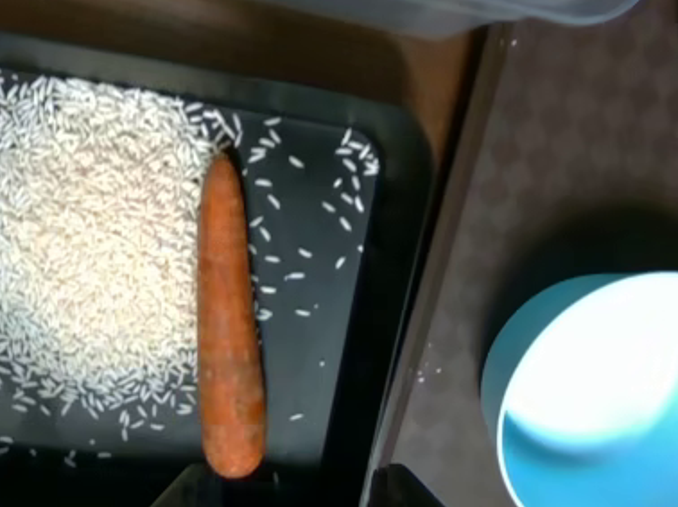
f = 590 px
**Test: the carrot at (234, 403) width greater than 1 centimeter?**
Yes.

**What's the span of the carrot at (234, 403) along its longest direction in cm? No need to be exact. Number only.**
13

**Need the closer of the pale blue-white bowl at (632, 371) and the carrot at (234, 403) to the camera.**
carrot

